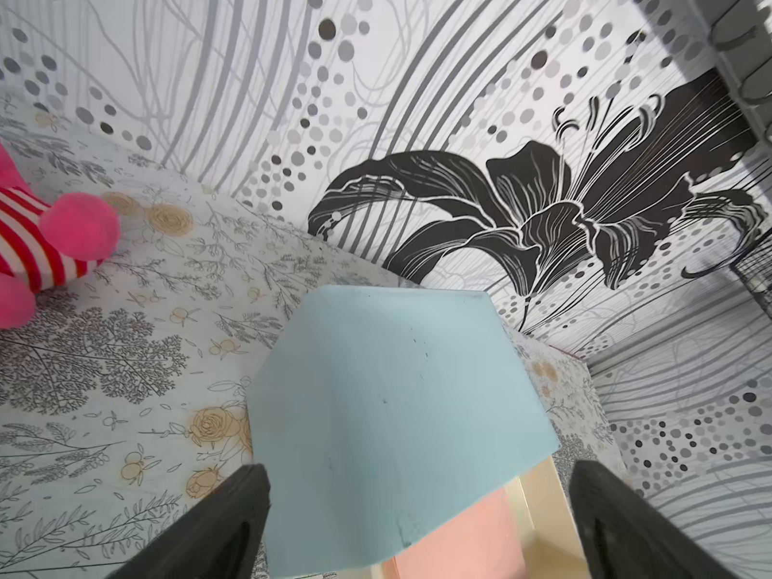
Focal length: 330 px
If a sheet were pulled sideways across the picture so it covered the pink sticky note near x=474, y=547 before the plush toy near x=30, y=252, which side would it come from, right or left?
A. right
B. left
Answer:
A
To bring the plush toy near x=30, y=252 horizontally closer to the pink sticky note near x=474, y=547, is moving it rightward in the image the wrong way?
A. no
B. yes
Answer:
A
